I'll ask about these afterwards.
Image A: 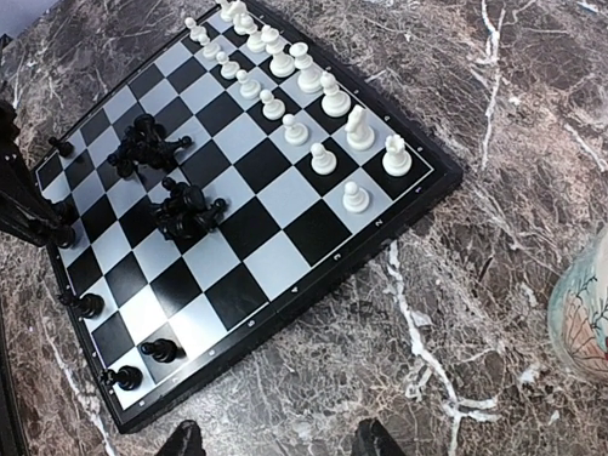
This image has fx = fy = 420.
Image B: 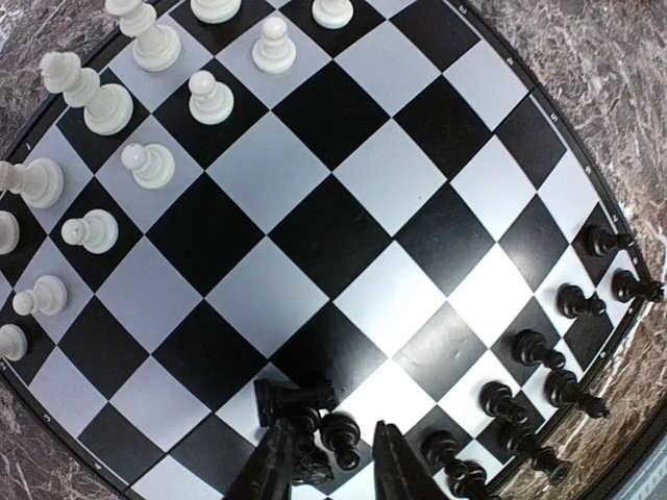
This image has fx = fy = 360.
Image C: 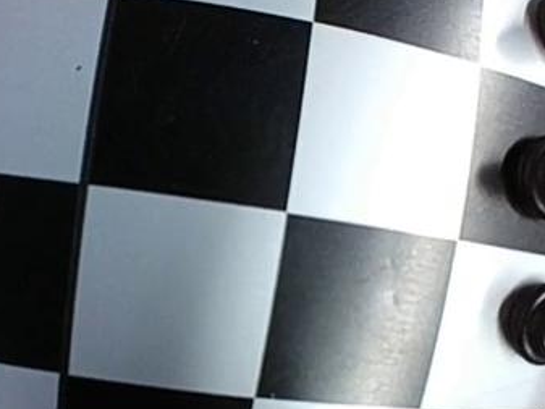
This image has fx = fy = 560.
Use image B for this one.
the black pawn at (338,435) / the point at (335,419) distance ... 7 mm.
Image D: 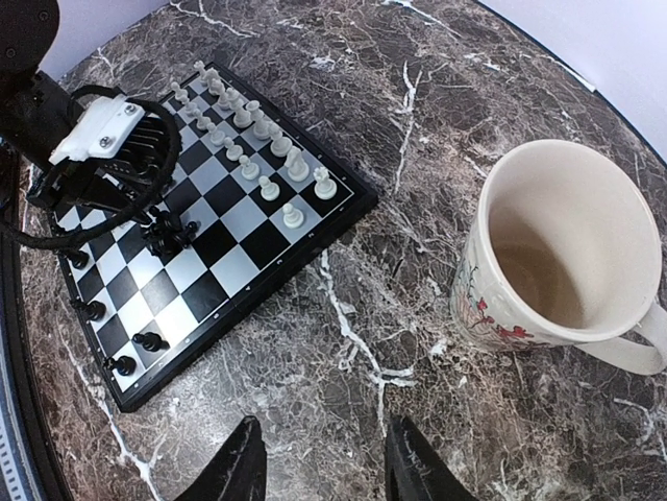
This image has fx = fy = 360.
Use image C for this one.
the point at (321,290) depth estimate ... 91 mm.
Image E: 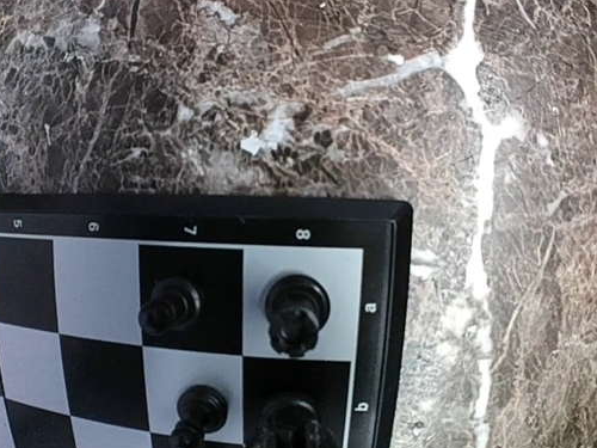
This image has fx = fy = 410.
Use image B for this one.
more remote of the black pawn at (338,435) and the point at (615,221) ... The point at (615,221).
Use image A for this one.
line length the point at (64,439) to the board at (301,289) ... 233 mm.
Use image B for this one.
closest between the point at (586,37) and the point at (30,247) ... The point at (30,247).
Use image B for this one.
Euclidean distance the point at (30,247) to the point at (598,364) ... 276 mm.
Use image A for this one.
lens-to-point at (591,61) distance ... 255 mm.
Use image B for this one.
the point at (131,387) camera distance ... 119 mm.
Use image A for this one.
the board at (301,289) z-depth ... 243 mm.
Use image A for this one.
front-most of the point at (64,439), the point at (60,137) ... The point at (64,439).
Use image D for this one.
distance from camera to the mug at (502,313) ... 138 mm.
